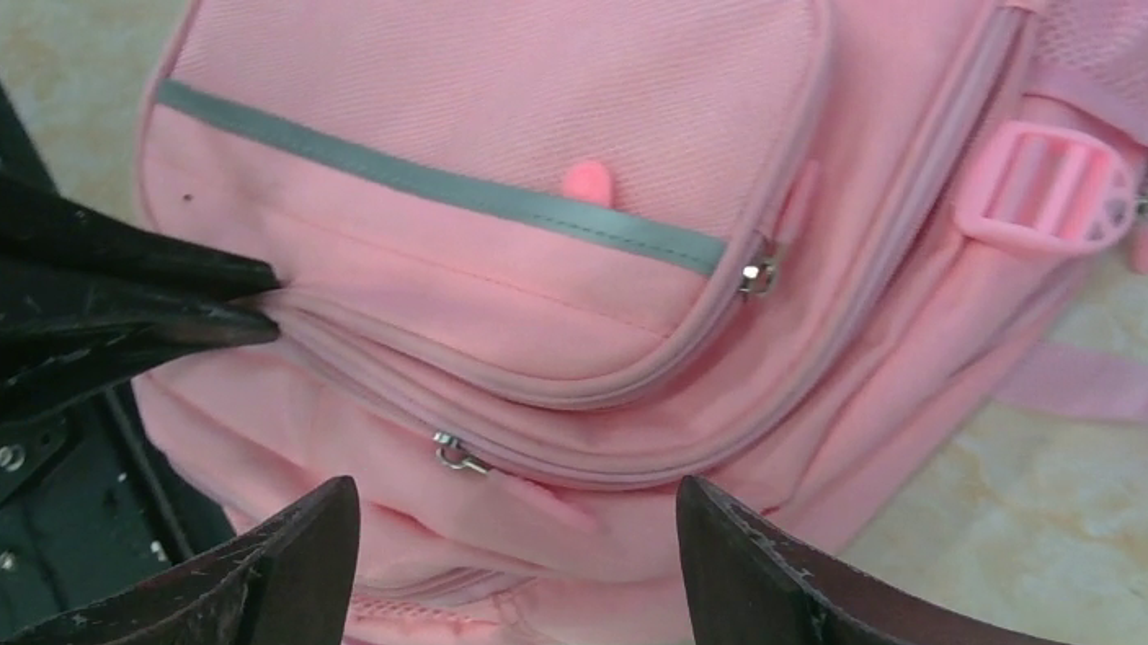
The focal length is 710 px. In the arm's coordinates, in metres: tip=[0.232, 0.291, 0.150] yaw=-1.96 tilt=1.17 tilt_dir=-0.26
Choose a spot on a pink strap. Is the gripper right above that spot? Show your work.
Pink strap: pixel (1073, 382)
Spot straight below the gripper: (568, 516)
Gap right in the picture ≈ 0.158 m
Gap up in the picture ≈ 0.050 m
Picture right, in the arm's axes = (cos(yaw), sin(yaw)) = (cos(-1.96), sin(-1.96)) = (-0.379, -0.925)
Picture up, in the arm's axes = (-sin(yaw), cos(yaw)) = (0.925, -0.379)
Move = gap right × picture right + gap up × picture up = 0.158 × (-0.379, -0.925) + 0.050 × (0.925, -0.379) = (-0.014, -0.165) m
Target = tip + move = (0.232, 0.291) + (-0.014, -0.165) = (0.218, 0.126) m
Distance to move = √((-0.014)² + (-0.165)²) = 0.166 m
Lined up (within 0.02 m)? 0.166 ≥ 0.02, so no
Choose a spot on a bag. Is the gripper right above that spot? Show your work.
Bag: pixel (678, 237)
Spot straight below the gripper: (568, 516)
Gap right in the picture ≈ 0.034 m
Gap up in the picture ≈ 0.068 m
Picture right, in the arm's axes = (cos(yaw), sin(yaw)) = (cos(-1.96), sin(-1.96)) = (-0.379, -0.925)
Picture up, in the arm's axes = (-sin(yaw), cos(yaw)) = (0.925, -0.379)
Move = gap right × picture right + gap up × picture up = 0.034 × (-0.379, -0.925) + 0.068 × (0.925, -0.379) = (0.050, -0.057) m
Target = tip + move = (0.232, 0.291) + (0.050, -0.057) = (0.282, 0.234) m
Distance to move = √(0.050² + (-0.057)²) = 0.076 m
Lined up (within 0.02 m)? 0.076 ≥ 0.02, so no
